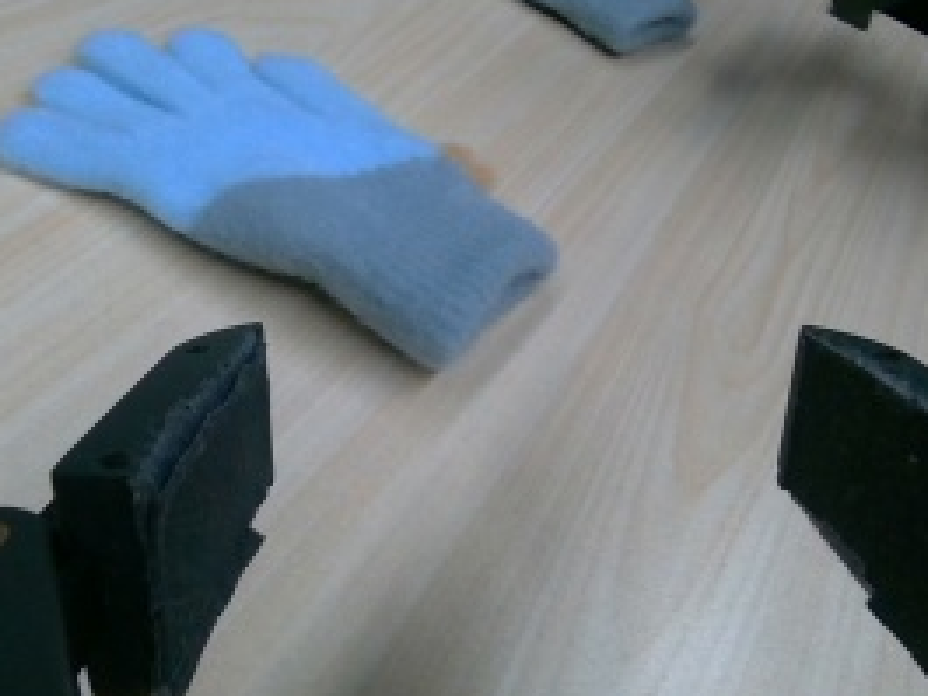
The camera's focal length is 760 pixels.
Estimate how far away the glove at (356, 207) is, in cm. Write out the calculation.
Physical size: about 13.3 cm
Endpoints: (60, 69), (529, 289)
Size in the image = sqrt((529 - 60)^2 + (289 - 69)^2) = 518 px
Depth = focal length * physical size / size in the image = 760 * 13.3 / 518 = 19.5 cm
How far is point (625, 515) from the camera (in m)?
0.16
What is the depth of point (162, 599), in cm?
6.8
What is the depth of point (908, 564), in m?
0.08
